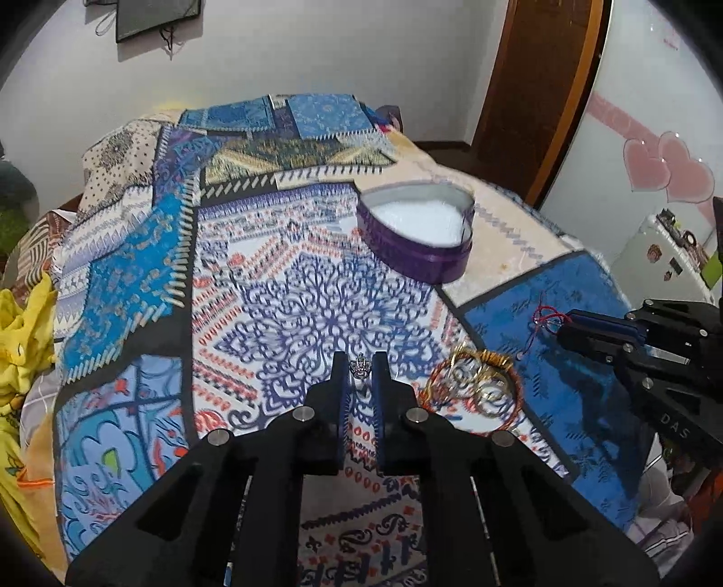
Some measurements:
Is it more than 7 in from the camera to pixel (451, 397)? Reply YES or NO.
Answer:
NO
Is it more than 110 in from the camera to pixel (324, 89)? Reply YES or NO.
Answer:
NO
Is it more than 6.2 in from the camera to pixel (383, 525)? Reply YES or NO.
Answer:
NO
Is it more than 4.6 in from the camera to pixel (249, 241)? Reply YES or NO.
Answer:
YES
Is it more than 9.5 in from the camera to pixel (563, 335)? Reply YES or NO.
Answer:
NO
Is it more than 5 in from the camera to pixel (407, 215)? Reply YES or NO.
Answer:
YES
